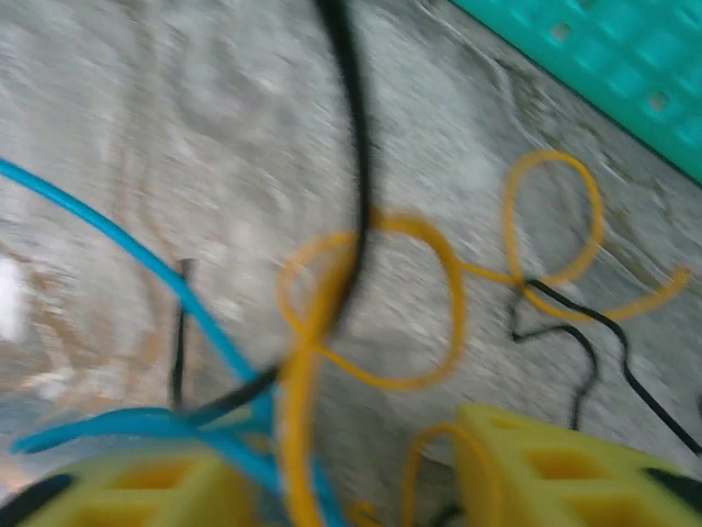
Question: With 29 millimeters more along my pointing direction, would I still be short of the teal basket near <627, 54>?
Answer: yes

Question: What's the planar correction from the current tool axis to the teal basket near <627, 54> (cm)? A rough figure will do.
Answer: 6 centimeters to the right / 7 centimeters up

